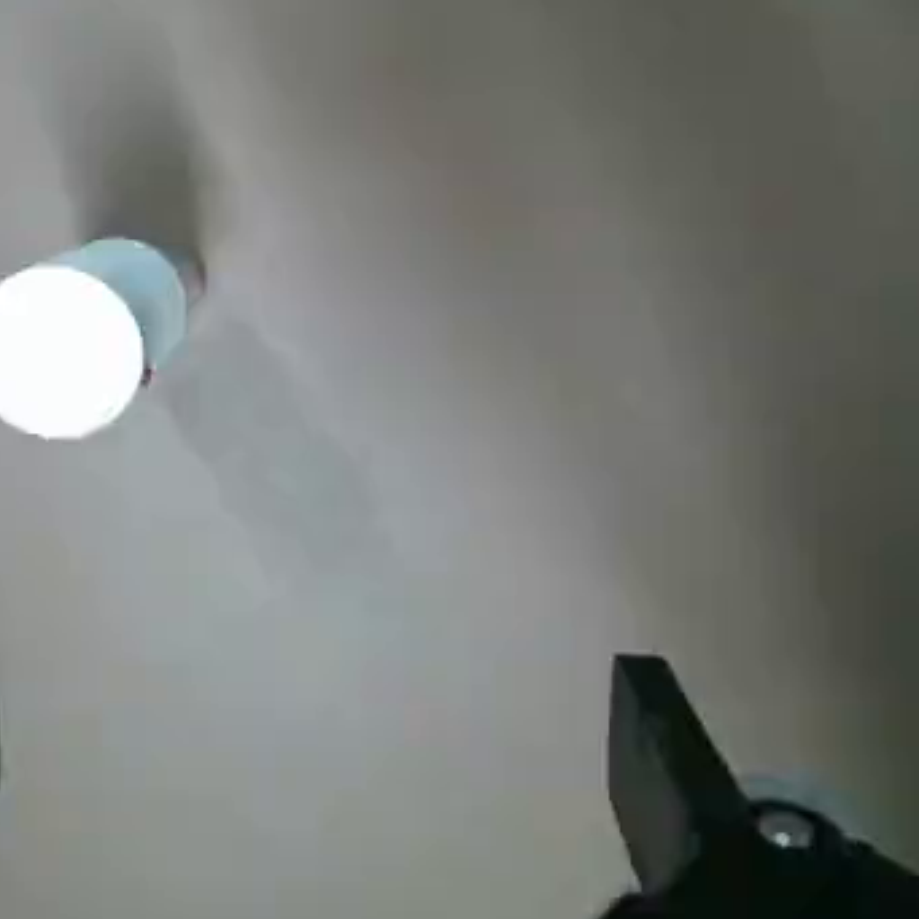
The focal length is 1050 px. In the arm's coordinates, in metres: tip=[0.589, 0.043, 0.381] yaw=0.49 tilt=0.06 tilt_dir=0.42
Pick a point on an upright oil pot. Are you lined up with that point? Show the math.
Upright oil pot: pixel (60, 346)
Going straight down, the gripper lands at: (319, 332)
Offset right in the picture ~ -0.087 m
Offset up in the picture ~ 0.020 m
Picture right, in the arm's axes = (cos(yaw), sin(yaw)) = (cos(0.49), sin(0.49)) = (0.882, 0.471)
Picture up, in the arm's axes = (-sin(yaw), cos(yaw)) = (-0.471, 0.882)
Move = offset right * picture right + offset up * picture up = -0.087 * (0.882, 0.471) + 0.020 * (-0.471, 0.882) = (-0.086, -0.023) m
Target = tip + move = (0.589, 0.043) + (-0.086, -0.023) = (0.503, 0.020) m
Distance to move = sqrt((-0.086)**2 + (-0.023)**2) = 0.089 m
Lined up (within 0.02 m)? 0.089 >= 0.02, so no
